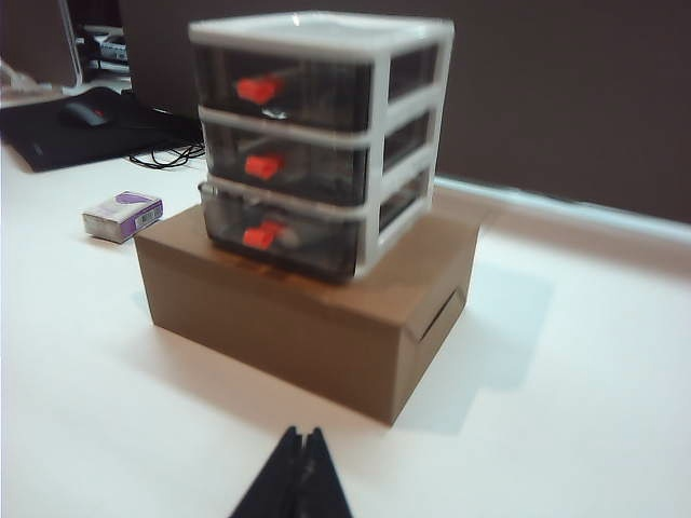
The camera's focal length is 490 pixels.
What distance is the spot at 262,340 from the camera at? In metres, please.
The depth is 0.371 metres.
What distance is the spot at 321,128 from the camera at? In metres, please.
The depth is 0.282 metres.
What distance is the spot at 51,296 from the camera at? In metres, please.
The depth is 0.477 metres.
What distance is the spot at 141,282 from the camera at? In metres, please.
The depth is 0.503 metres.
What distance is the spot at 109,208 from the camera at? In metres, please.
The depth is 0.579 metres.
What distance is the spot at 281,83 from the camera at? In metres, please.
The depth is 0.276 metres.
